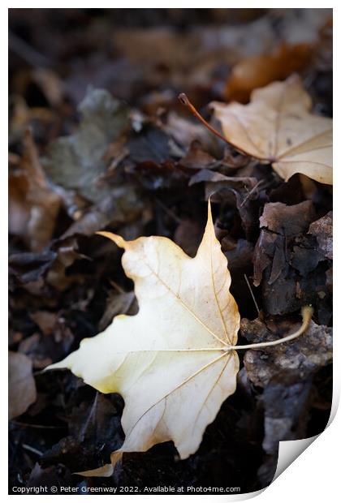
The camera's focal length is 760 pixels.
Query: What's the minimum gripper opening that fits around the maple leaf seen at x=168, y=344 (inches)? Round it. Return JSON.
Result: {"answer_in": 4}
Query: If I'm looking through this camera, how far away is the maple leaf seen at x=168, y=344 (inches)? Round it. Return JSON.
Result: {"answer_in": 11}
